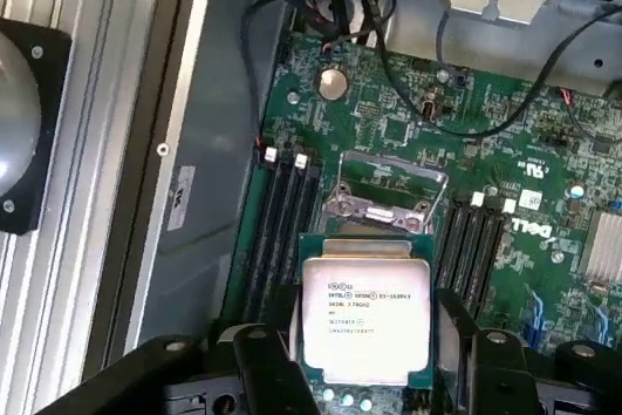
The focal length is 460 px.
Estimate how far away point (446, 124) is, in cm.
30.6
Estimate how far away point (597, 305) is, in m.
0.30
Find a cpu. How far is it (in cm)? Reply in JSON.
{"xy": [366, 319], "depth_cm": 14.3}
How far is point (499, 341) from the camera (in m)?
0.10
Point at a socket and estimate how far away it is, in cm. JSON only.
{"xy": [381, 215], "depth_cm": 30.6}
